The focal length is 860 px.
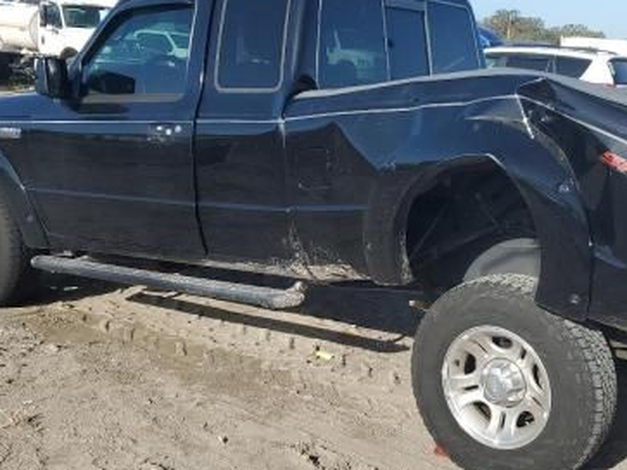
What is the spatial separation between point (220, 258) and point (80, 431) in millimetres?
1088

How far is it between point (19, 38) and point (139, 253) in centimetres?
2541

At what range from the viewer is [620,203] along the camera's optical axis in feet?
9.84

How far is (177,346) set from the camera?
5.19 metres

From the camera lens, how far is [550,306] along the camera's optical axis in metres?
3.15

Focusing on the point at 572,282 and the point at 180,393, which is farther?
the point at 180,393

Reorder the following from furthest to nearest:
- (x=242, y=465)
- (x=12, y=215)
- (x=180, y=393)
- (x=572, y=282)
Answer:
(x=12, y=215), (x=180, y=393), (x=242, y=465), (x=572, y=282)

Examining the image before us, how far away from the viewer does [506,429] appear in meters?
3.44

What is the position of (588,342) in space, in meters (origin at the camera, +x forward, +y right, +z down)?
(3.17, 1.04, 0.41)

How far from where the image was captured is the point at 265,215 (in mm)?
4240

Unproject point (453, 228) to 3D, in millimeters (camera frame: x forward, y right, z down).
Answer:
(4006, 661, -29)

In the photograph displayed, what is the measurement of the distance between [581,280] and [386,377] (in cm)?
183

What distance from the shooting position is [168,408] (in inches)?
171

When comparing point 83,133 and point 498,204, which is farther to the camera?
point 83,133

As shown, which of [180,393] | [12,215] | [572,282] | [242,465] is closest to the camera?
[572,282]

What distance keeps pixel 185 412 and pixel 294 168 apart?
1.32 meters

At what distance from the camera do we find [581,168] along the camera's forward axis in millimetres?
3066

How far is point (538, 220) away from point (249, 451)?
1668 millimetres

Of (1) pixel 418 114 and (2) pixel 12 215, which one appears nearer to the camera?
(1) pixel 418 114

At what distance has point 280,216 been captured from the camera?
4176 mm

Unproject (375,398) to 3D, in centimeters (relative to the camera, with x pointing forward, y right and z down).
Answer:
(443, 32, 84)

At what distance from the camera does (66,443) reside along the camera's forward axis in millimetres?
3983

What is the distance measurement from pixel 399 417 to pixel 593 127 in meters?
1.83
